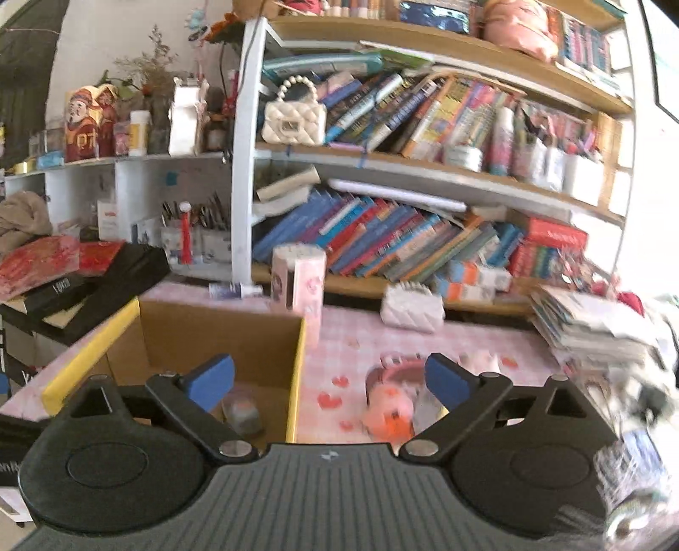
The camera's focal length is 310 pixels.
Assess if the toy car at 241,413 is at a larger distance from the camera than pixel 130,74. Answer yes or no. No
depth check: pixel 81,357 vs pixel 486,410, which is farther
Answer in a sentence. My answer is pixel 81,357.
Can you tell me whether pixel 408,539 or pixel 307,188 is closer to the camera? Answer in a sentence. Pixel 408,539 sits closer.
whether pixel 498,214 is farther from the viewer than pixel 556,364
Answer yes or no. Yes
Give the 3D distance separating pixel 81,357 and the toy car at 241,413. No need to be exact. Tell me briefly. 19 cm or so.
